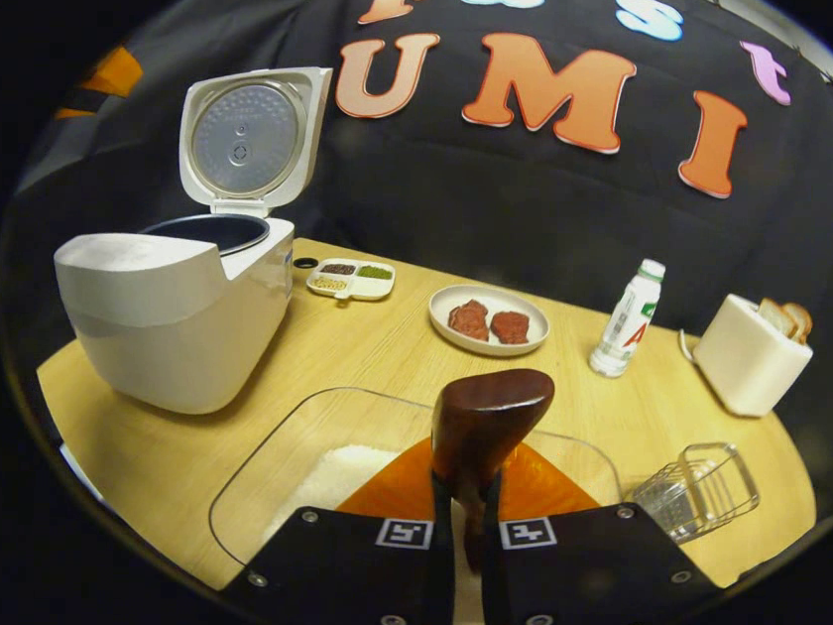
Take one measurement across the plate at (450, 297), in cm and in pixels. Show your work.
True size ~ 22.5 cm
Opposite edges: (428, 301), (544, 339)
Apparent size = sqrt((544 - 428)**2 + (339 - 301)**2) = 122 px
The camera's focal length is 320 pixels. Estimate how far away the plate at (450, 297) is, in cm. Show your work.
Depth = focal length * true size / apparent size = 320 * 22.5 / 122 = 59.0 cm
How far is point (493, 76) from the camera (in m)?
0.62
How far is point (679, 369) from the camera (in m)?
0.51
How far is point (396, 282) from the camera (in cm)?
71.9
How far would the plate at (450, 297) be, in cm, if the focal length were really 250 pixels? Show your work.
Depth = focal length * true size / apparent size = 250 * 22.5 / 122 = 46.1 cm
